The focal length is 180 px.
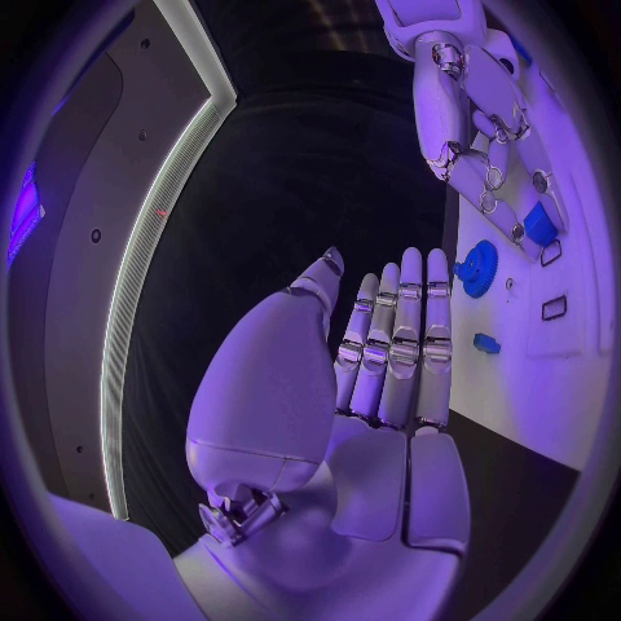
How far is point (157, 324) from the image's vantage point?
2.398ft

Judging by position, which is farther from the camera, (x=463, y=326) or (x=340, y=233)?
(x=340, y=233)

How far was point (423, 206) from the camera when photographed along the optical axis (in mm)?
574

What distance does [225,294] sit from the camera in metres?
0.658

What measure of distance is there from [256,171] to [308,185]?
0.294 meters

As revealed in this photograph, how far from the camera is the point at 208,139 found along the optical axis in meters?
0.926

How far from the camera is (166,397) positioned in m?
0.641

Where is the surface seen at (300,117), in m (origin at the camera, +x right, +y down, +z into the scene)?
(-0.066, -0.834, 0.735)

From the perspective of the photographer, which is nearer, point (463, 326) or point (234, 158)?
point (463, 326)

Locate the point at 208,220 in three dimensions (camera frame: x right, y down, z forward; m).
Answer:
(-0.517, -0.360, 0.752)

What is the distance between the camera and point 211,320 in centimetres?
65.5

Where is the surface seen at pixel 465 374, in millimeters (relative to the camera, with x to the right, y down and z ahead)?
(176, 59, 155)

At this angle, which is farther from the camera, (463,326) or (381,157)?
(381,157)

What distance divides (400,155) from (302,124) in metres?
0.506

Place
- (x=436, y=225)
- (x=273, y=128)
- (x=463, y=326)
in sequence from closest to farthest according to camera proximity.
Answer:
(x=463, y=326) < (x=436, y=225) < (x=273, y=128)

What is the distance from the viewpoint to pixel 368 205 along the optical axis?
1.927 ft

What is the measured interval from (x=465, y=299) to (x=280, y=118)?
111.3 cm

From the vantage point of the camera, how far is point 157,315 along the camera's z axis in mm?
742

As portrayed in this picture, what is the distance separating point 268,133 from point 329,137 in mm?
356

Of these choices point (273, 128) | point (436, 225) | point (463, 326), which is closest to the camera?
point (463, 326)

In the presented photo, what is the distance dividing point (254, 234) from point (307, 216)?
0.728ft

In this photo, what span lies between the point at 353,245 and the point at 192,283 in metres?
0.716

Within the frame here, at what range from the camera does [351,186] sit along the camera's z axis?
611 millimetres
